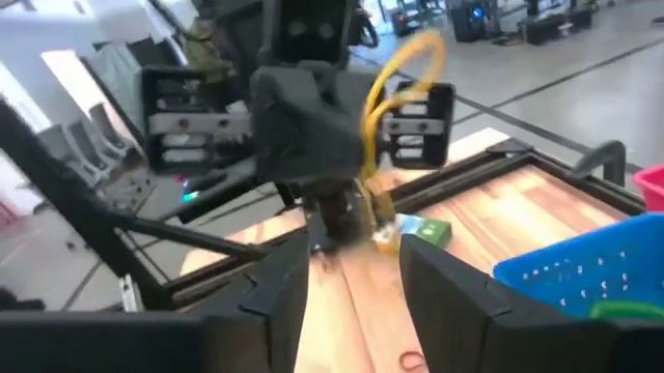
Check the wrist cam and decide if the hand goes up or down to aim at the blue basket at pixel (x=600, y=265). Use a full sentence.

Going by the hand-eye camera, the hand must shift toward the blue basket down.

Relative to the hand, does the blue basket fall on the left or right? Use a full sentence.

For alignment with the blue basket, the direction of travel is right.

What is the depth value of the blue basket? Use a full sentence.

The blue basket lies at roughly 0.219 metres from the camera.

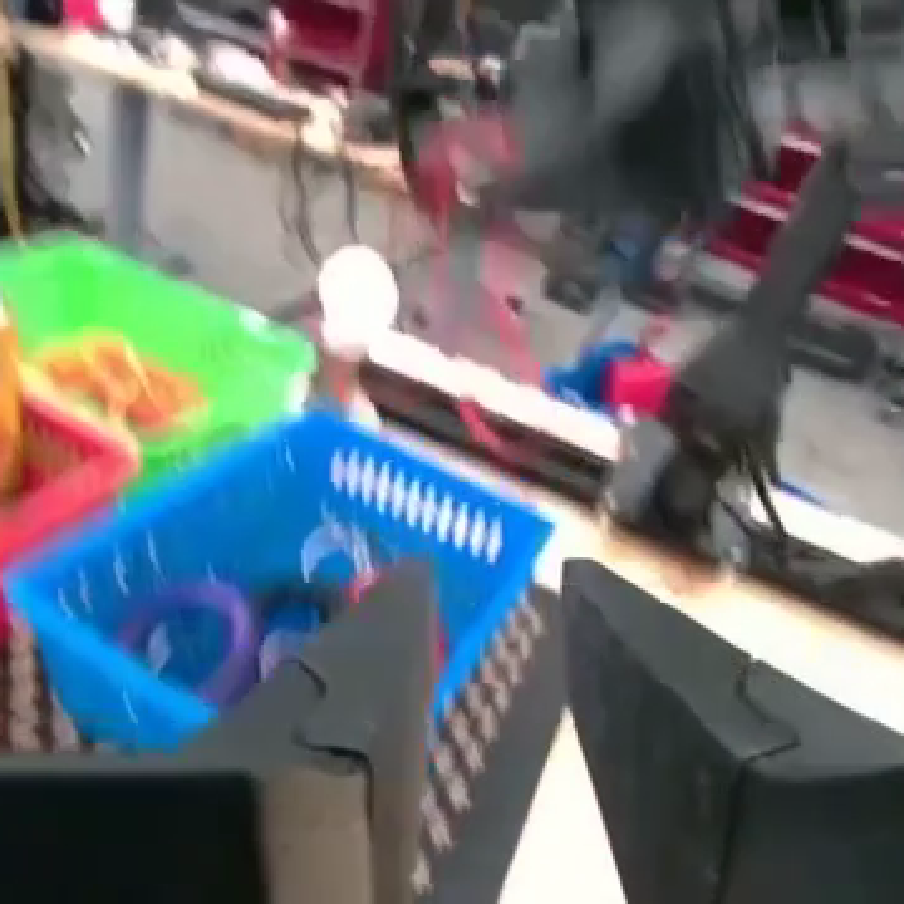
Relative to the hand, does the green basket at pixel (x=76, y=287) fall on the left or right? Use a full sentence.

For alignment with the green basket at pixel (x=76, y=287), the direction of travel is left.

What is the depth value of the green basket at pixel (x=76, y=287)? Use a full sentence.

The green basket at pixel (x=76, y=287) lies at roughly 0.406 metres from the camera.

